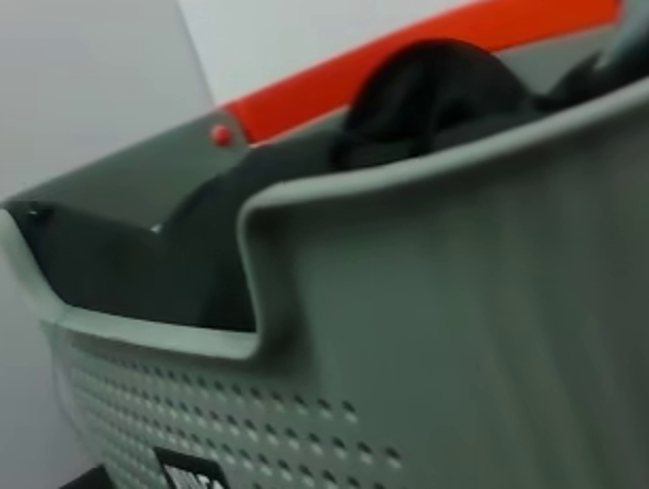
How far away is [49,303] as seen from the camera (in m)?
0.429

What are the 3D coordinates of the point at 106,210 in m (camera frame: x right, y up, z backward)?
(-0.087, 0.014, -0.511)

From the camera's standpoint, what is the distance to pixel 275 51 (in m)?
0.746

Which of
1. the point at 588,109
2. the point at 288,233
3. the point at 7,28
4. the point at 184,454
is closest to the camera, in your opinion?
the point at 588,109

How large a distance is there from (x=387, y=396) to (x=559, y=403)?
40 mm

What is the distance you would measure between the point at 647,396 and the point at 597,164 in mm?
43

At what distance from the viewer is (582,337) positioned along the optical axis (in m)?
0.223

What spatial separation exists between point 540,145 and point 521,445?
5.9cm

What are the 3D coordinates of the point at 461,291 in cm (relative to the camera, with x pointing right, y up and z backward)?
(2.4, -0.8, -22.8)

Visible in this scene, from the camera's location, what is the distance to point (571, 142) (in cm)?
21.2

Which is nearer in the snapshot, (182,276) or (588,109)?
(588,109)

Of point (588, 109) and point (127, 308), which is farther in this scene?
point (127, 308)

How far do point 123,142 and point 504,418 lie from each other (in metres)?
0.593

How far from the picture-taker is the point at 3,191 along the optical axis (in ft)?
2.505

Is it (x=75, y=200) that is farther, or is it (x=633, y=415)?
(x=75, y=200)

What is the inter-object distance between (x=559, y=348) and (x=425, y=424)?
0.124 feet

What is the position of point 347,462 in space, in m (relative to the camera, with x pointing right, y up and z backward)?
(0.005, -0.048, -0.282)

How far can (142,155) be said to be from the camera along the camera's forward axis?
0.532m

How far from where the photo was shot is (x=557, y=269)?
22.0 centimetres

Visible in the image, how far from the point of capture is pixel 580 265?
219 mm

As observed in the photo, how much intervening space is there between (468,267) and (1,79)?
592mm

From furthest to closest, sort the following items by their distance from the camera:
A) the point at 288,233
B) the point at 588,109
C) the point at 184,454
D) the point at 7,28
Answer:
the point at 7,28 > the point at 184,454 > the point at 288,233 > the point at 588,109

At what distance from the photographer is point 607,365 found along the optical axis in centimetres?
22.5
